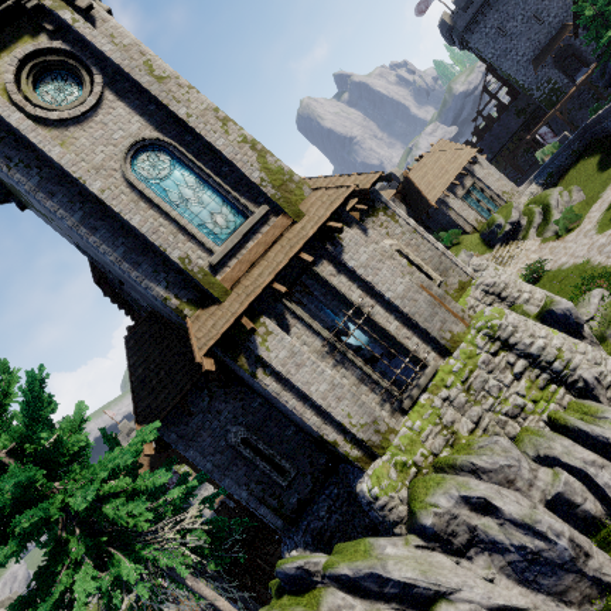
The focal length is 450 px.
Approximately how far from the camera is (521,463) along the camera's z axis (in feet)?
37.3

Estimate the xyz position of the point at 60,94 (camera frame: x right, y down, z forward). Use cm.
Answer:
(-730, -633, 1430)

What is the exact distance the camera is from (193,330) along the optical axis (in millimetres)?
12895

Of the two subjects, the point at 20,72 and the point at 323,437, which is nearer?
the point at 323,437

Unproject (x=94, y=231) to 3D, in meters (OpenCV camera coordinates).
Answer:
(-5.94, -2.09, 13.36)

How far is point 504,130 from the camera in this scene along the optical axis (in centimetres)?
5751

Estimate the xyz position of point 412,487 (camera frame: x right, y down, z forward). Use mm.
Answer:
(2877, 4844, 11755)

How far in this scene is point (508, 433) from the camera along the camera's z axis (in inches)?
501

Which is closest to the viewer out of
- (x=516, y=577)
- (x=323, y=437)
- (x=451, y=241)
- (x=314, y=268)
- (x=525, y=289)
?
(x=516, y=577)

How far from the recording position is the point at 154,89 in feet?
45.6

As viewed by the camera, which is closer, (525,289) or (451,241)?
(525,289)

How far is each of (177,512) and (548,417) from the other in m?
12.2

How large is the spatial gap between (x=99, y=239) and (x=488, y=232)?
1067 inches

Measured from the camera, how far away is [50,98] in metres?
14.2

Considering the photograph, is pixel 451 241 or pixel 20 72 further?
pixel 451 241

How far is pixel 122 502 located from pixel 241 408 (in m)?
5.66

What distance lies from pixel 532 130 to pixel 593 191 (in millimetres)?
28824

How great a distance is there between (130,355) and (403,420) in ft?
32.1

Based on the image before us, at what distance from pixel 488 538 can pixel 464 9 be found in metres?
59.8

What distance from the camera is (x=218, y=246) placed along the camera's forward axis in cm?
1361

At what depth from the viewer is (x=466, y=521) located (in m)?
10.6

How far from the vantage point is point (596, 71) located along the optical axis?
119 ft

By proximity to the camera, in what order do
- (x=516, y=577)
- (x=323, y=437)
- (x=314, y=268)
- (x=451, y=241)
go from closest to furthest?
(x=516, y=577) → (x=323, y=437) → (x=314, y=268) → (x=451, y=241)
